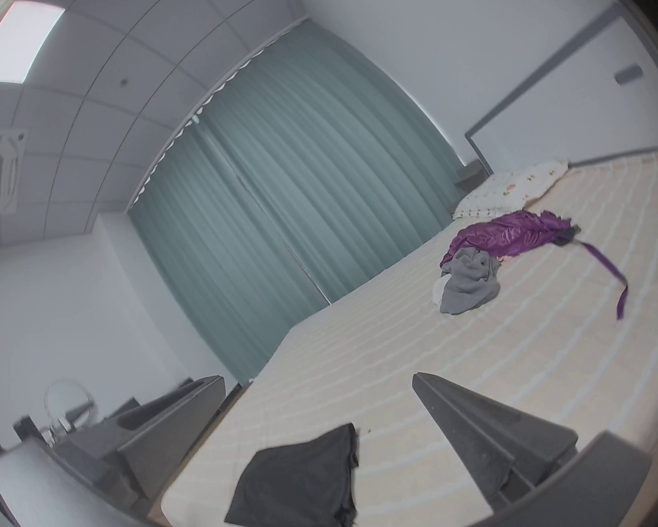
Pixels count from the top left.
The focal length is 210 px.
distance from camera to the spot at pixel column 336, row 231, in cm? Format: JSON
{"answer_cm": 177.7}
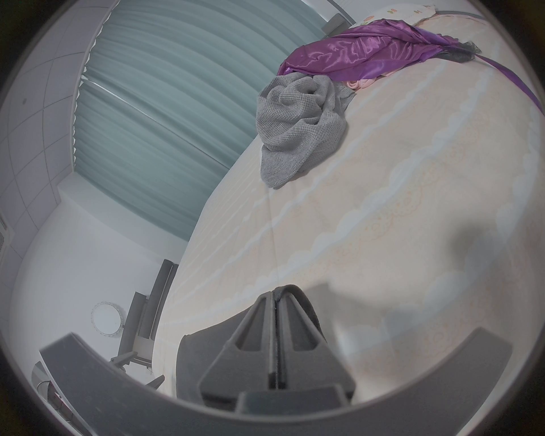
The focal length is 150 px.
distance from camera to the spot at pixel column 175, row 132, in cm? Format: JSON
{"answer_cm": 119.7}
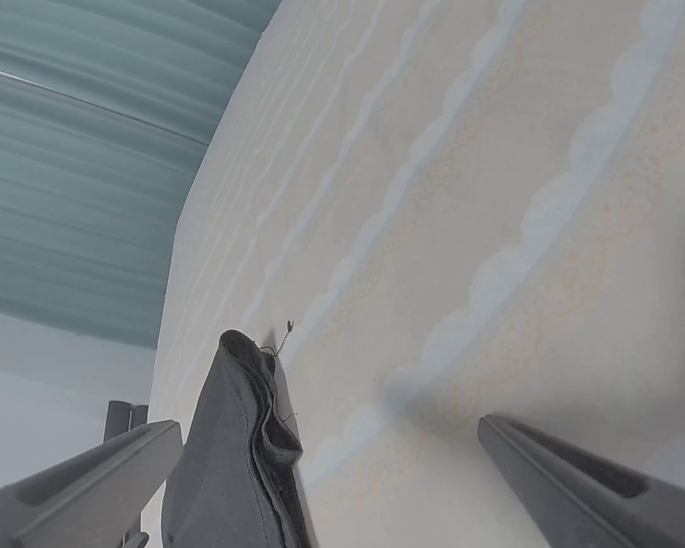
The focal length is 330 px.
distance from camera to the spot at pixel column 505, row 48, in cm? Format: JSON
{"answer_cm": 12.0}
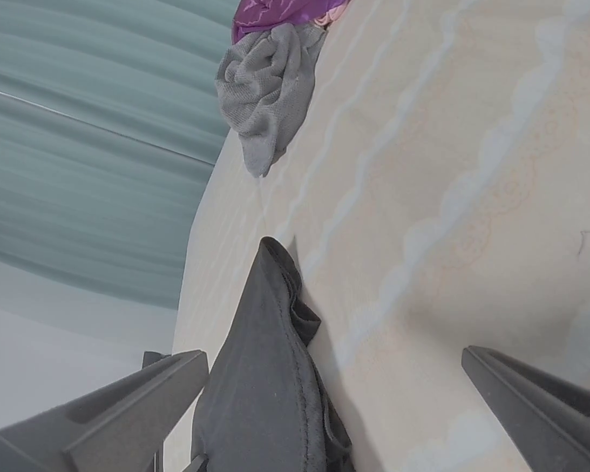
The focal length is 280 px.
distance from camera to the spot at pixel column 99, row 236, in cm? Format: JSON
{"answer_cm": 194.3}
